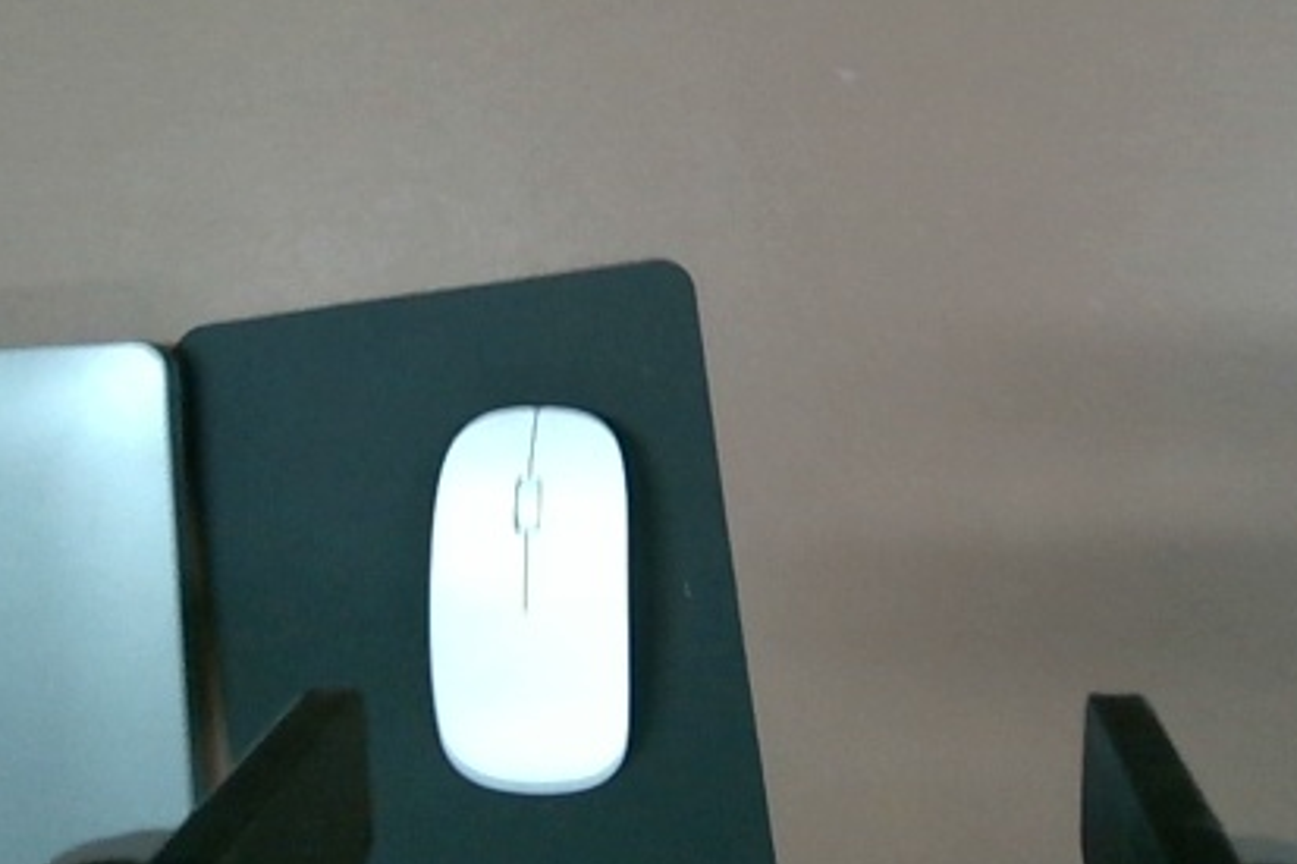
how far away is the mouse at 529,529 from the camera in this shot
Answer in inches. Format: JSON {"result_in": 13.9}
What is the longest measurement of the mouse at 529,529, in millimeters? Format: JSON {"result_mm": 114}
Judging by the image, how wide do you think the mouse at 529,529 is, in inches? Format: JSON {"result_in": 2.2}
